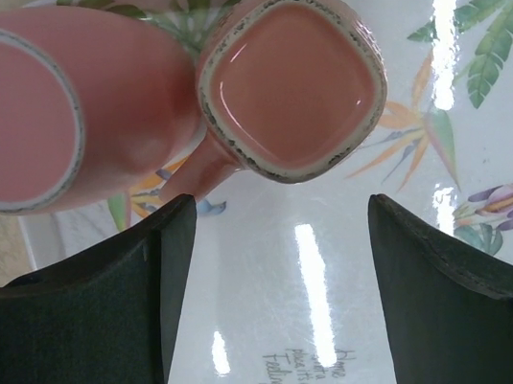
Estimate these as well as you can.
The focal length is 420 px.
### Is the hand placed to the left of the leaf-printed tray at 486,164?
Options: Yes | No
Yes

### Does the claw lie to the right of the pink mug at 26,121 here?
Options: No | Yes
Yes

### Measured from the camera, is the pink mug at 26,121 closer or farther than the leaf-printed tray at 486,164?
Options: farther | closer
closer

